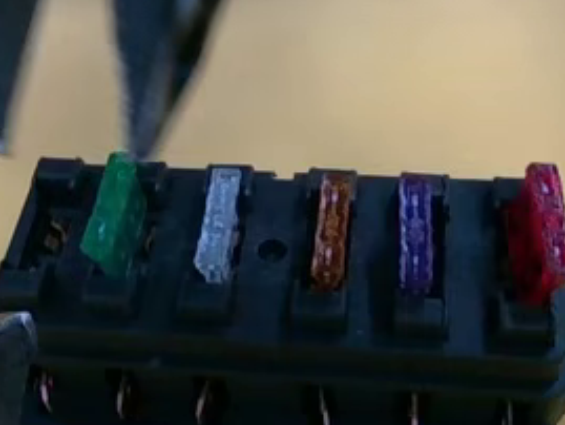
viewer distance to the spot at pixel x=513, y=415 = 128 millimeters.
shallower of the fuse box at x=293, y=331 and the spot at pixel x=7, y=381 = The spot at pixel x=7, y=381.
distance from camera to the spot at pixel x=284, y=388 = 130 millimeters.
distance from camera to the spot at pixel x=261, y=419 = 135 millimeters.
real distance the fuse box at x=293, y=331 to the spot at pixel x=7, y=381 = 48 millimeters.
